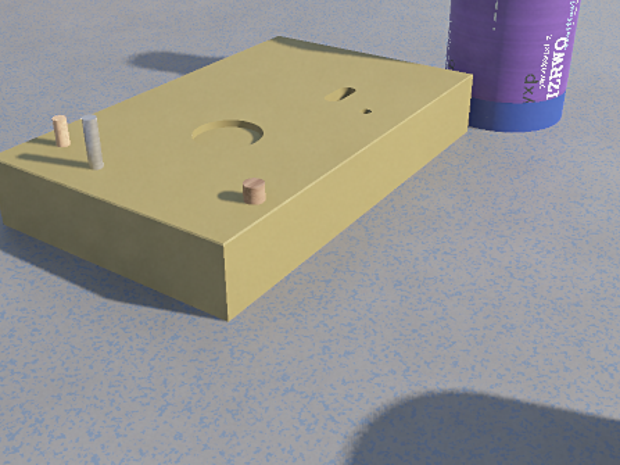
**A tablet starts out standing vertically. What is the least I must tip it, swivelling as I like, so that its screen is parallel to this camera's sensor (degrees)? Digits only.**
31

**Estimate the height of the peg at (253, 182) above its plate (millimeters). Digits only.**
6

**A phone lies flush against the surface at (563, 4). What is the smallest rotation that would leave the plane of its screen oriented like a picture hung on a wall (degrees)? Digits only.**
0

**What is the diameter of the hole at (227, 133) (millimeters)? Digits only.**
28

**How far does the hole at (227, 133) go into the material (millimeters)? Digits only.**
3

